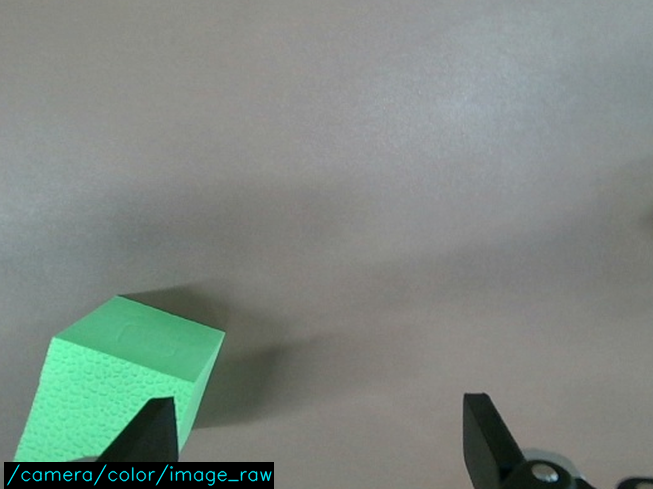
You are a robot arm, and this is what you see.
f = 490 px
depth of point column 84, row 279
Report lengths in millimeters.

257 mm.

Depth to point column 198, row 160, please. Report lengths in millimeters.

248 mm.

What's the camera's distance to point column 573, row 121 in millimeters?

245 mm.

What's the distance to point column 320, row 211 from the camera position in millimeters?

252 mm.

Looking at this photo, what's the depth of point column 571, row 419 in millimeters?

272 mm.

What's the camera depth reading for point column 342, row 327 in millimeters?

262 mm.

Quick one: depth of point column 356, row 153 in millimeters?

248 mm.

